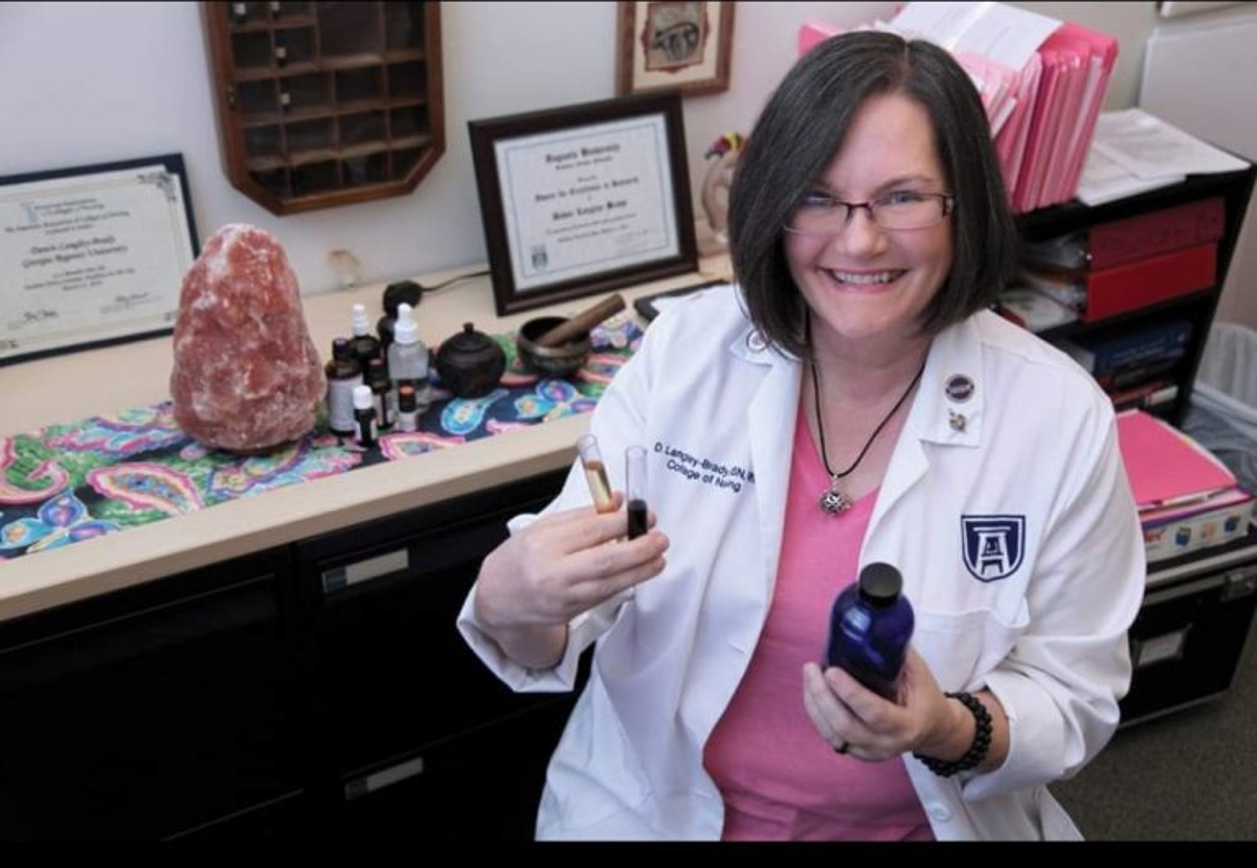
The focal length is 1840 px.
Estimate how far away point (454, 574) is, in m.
2.141
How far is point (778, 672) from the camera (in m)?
1.791
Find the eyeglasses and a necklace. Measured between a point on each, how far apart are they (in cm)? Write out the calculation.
Eyeglasses: at (879, 212), depth ~ 167.7 cm
Necklace: at (833, 492), depth ~ 179.0 cm
Difference in the image plane ~ 26.0 cm
Depth difference = 179.0 - 167.7 = 11.3 cm
Distance = sqrt(difference in the image plane**2 + depth difference**2) = sqrt(26.0**2 + 11.3**2) = 28.3 cm
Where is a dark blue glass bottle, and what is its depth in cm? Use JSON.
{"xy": [871, 629], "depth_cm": 151.2}
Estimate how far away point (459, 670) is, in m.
2.243
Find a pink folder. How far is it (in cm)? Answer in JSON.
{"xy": [1167, 464], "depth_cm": 241.7}
